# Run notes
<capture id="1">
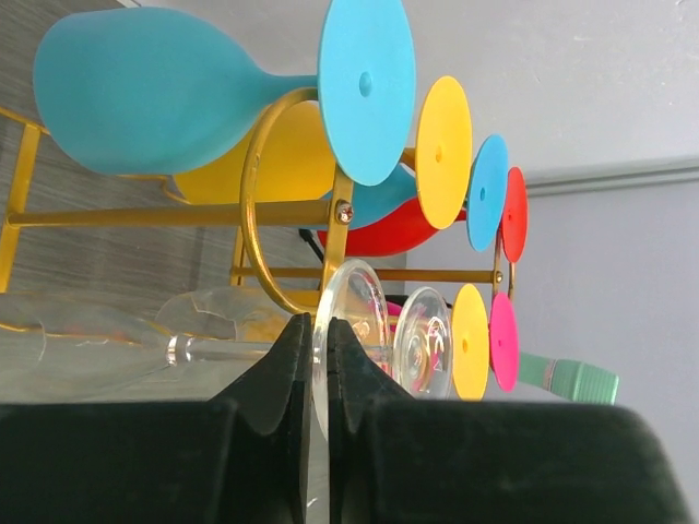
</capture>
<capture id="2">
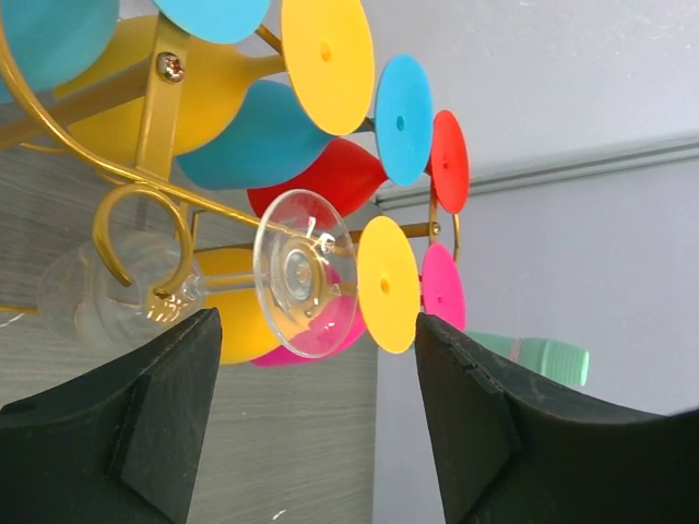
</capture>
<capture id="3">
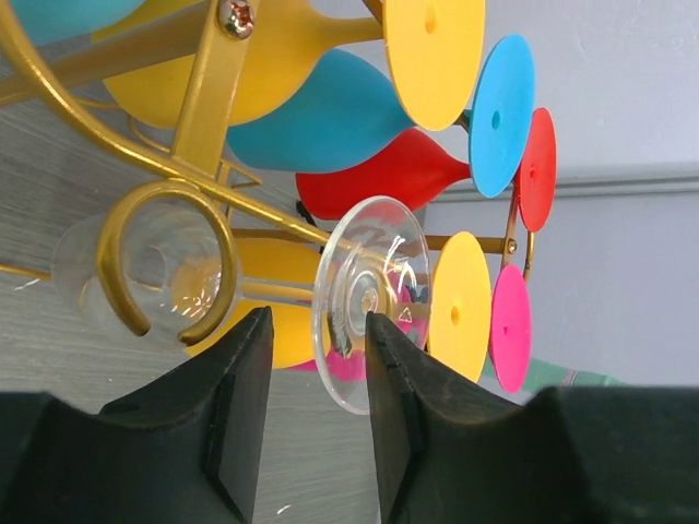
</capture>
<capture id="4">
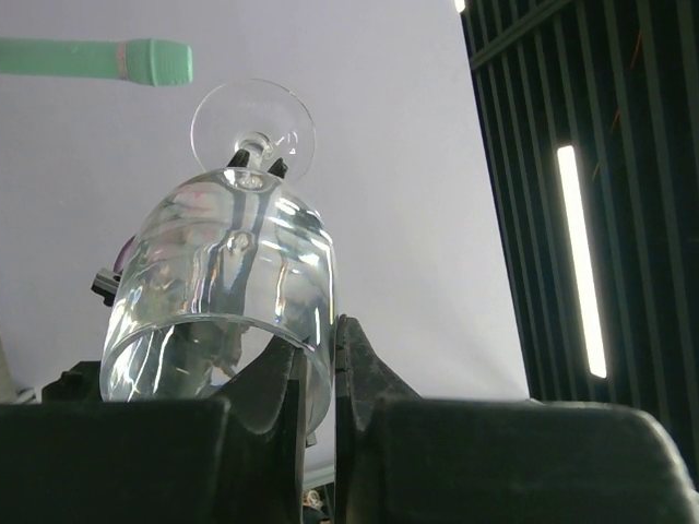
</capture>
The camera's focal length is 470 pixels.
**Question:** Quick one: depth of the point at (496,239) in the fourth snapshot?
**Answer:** 38.6 inches

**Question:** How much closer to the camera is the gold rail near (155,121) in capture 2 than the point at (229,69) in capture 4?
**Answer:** 27.1 inches

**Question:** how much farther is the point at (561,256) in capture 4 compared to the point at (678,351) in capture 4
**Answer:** 22.9 inches

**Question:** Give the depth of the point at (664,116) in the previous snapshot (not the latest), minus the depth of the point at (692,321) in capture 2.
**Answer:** -4.3 inches

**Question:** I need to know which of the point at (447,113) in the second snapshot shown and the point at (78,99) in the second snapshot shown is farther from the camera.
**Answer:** The point at (447,113) in the second snapshot shown

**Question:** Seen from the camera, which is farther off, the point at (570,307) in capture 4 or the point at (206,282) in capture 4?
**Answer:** The point at (570,307) in capture 4

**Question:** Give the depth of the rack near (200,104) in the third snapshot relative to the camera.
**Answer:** 4.0 inches

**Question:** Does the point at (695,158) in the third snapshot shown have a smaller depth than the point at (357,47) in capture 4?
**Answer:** Yes

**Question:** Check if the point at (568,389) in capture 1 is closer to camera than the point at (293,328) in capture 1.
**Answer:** No

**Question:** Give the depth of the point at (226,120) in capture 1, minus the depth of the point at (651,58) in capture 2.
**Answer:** -15.4 inches

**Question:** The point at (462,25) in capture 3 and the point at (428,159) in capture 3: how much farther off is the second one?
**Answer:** 5.7 inches

